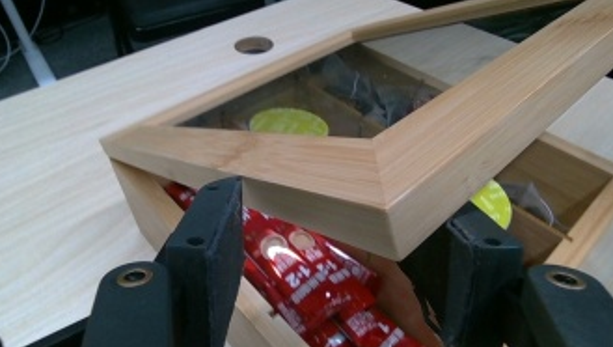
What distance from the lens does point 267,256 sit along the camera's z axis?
21.6 centimetres

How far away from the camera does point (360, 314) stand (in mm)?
211

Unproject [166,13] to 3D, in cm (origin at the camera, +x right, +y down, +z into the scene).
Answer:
(-38.4, -43.7, 111.2)

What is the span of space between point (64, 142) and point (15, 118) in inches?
3.05

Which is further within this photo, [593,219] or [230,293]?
[593,219]

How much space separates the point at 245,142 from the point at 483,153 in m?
0.087

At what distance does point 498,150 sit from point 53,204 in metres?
0.334

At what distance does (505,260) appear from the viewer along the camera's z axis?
7.2 cm

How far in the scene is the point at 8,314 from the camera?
0.248 m

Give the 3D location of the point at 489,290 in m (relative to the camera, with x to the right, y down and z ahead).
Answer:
(0.033, 0.021, 0.073)

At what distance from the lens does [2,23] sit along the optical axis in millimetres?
1693

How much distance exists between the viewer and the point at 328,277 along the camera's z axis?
8.42 inches

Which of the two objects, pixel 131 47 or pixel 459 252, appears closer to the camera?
pixel 459 252

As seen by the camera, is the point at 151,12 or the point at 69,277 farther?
the point at 151,12

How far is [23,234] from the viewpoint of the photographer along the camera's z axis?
0.964 ft

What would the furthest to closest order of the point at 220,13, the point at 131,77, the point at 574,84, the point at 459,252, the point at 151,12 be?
the point at 220,13 → the point at 151,12 → the point at 131,77 → the point at 574,84 → the point at 459,252

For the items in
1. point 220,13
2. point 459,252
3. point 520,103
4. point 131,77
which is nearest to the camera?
point 459,252

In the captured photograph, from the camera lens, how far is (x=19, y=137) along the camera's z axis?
377 mm

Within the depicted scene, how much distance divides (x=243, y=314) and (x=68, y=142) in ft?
0.960

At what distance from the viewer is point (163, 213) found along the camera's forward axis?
0.215m

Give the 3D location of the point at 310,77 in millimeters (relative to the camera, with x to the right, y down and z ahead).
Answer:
(3, -75, 321)

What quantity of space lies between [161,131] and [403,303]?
159mm
